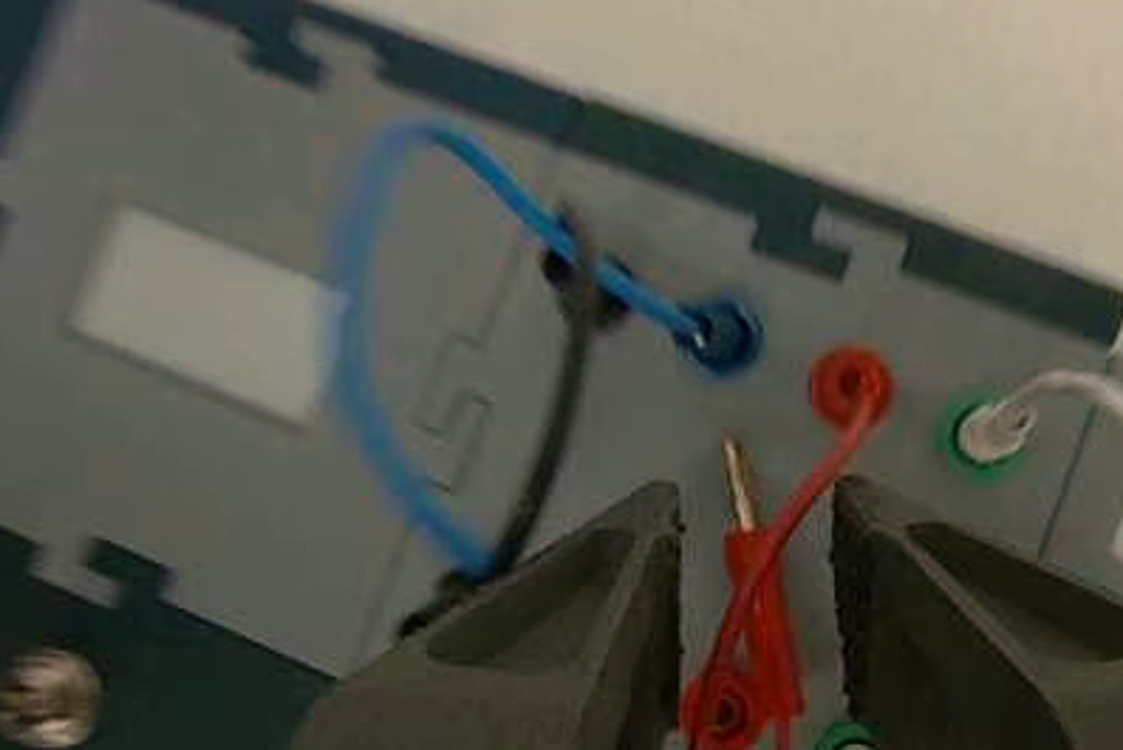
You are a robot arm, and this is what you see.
Operator: If I'm looking through this camera, how far away is the white rectangle at (193, 307)? No need to be exact.
Robot: From the look of it, the white rectangle at (193, 307) is 215 mm from the camera.
Operator: narrower than 40 mm, the white rectangle at (193, 307)?
Robot: Yes
